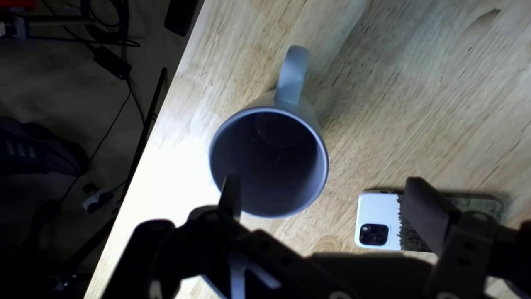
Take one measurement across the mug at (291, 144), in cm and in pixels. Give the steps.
True size: about 7.1 cm
Endpoints: (248, 106), (327, 176)
Size in pixels = sqrt((327 - 248)^2 + (176 - 106)^2) = 106 px
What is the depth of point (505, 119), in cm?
29.9
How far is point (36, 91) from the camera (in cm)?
115.5
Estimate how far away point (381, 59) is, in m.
0.294
